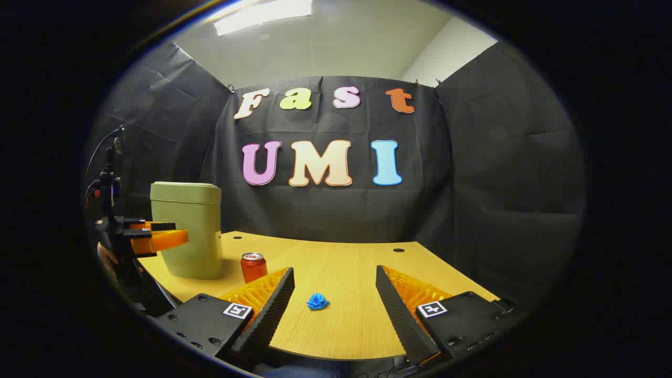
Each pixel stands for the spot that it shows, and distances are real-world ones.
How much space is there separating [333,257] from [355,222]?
11.40 inches

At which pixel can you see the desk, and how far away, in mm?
(347,262), 586 mm

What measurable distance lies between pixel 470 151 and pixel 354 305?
2.961 feet

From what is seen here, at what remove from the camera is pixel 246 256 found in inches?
12.57

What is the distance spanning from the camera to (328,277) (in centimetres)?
46.1

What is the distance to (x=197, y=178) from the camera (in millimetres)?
1032

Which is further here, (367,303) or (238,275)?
(238,275)

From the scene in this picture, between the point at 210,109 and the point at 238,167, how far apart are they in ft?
2.56

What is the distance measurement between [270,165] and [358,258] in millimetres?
759

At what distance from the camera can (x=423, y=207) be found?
2.717ft

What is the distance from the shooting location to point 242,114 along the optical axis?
1033 mm

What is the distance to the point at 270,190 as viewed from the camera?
37.35 inches

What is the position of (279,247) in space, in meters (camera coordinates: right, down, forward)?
(-0.249, 0.215, 0.741)

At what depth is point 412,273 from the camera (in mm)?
461

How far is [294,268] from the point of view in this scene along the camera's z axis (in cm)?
51.9

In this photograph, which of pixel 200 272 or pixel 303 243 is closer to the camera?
pixel 200 272

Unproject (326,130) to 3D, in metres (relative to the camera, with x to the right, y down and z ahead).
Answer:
(-0.039, -0.496, 0.914)

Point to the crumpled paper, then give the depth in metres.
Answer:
(317, 302), 0.302 metres

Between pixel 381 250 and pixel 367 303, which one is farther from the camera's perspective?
pixel 381 250
